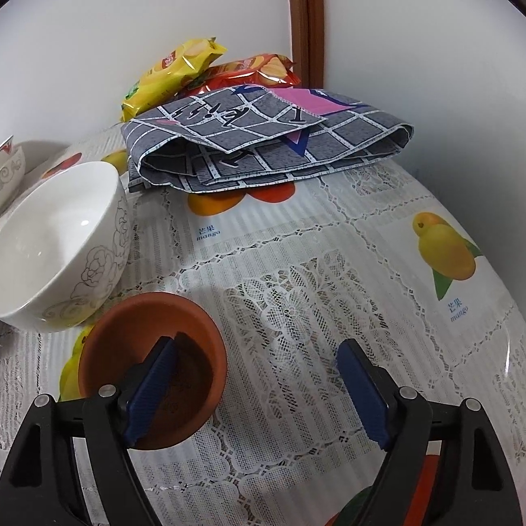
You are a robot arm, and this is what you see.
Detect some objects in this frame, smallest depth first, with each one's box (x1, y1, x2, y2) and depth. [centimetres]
- brown clay bowl: [78, 292, 227, 450]; 10.7 cm
- folded gray checkered cloth: [121, 85, 413, 193]; 18.0 cm
- red snack bag: [177, 54, 300, 98]; 25.4 cm

